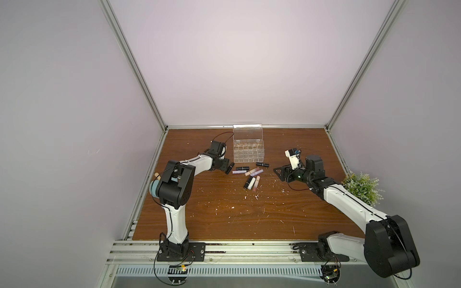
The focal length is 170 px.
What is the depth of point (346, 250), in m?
0.552
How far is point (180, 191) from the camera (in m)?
0.531
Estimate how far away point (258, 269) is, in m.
0.714
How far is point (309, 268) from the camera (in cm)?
71.3
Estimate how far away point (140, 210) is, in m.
0.887
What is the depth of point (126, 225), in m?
0.876
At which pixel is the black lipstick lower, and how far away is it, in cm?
(249, 177), 96.7 cm
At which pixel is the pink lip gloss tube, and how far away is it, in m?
(257, 182), 0.951 m
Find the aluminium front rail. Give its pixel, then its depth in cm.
(218, 252), 76.0 cm
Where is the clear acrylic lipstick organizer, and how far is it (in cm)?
(248, 143), 108.3 cm
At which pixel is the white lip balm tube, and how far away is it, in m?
(252, 181), 0.953 m
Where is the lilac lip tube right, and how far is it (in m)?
(259, 171), 0.991 m
